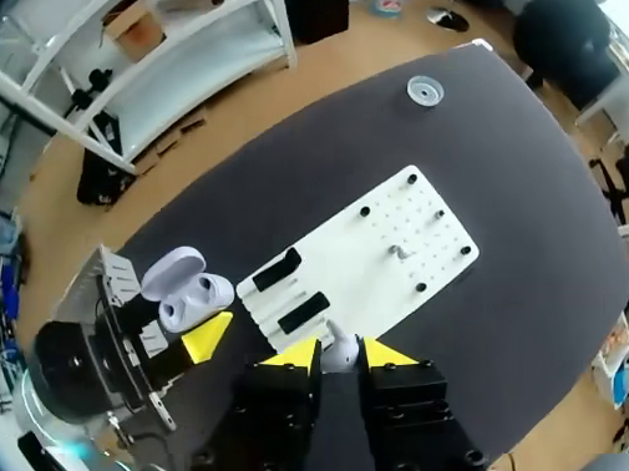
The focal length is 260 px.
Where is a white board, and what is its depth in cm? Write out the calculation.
Pixel: (376, 248)
Opposite edges: (324, 223), (394, 325)
Size in pixels = √((394 − 324)² + (325 − 223)²) = 124 px
Actual size ≈ 15.7 cm
Depth = focal length × actual size ÷ size in pixels = 260 × 15.7 ÷ 124 = 32.9 cm
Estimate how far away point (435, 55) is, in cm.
39.7
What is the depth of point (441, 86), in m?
0.381
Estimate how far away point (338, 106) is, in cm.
37.3
